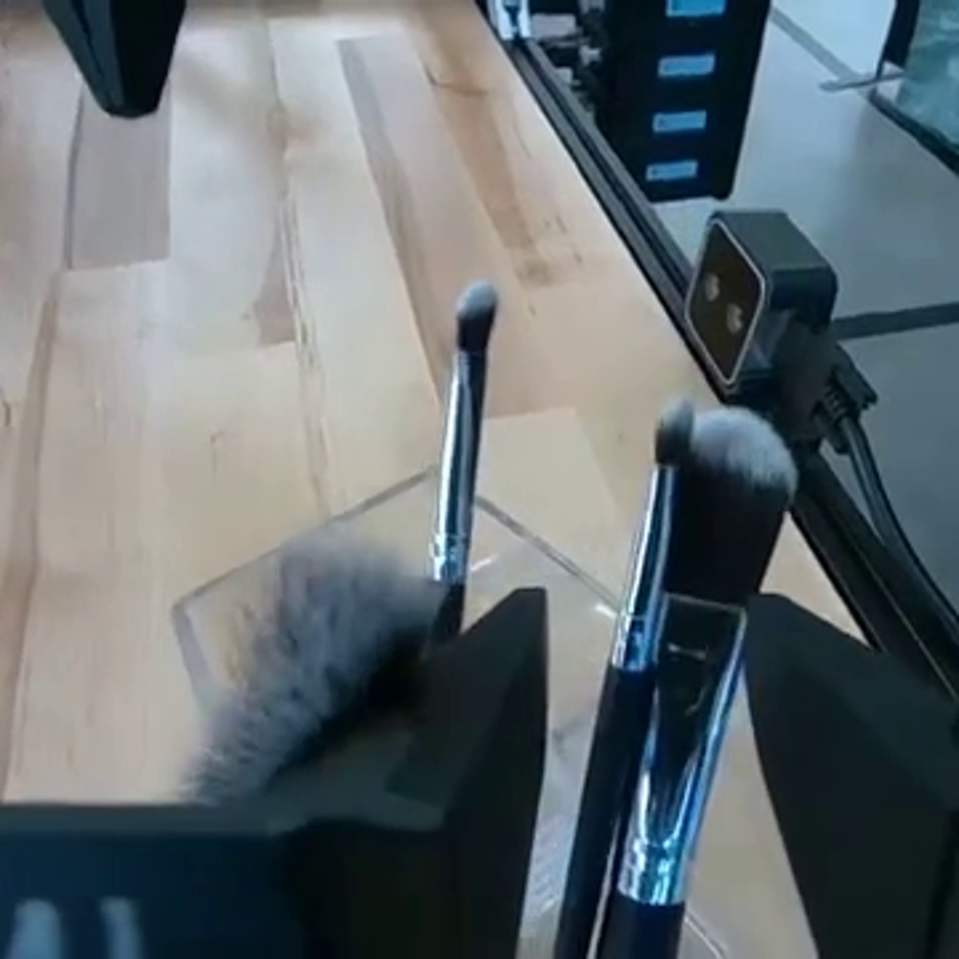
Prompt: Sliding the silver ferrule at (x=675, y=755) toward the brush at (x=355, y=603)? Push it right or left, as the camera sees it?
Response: left

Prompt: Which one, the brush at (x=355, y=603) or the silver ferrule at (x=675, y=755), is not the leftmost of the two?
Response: the silver ferrule

